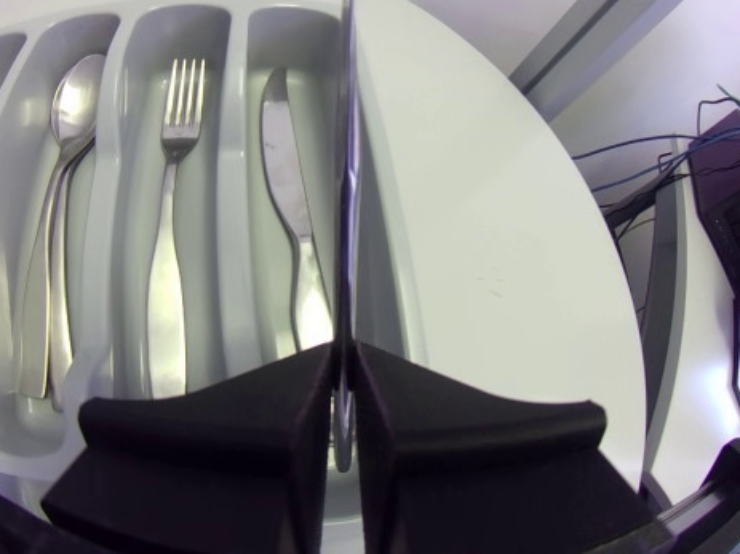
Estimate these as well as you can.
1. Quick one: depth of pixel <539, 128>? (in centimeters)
30.8 centimeters from the camera.
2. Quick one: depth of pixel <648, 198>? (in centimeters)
66.7 centimeters from the camera.
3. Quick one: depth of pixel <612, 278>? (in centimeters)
28.2 centimeters from the camera.
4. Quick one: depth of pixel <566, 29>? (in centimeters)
26.2 centimeters from the camera.
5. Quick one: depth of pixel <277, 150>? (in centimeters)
18.8 centimeters from the camera.
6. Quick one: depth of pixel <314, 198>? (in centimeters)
19.0 centimeters from the camera.
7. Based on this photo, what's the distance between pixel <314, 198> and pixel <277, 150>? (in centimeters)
Around 3.5 centimeters.
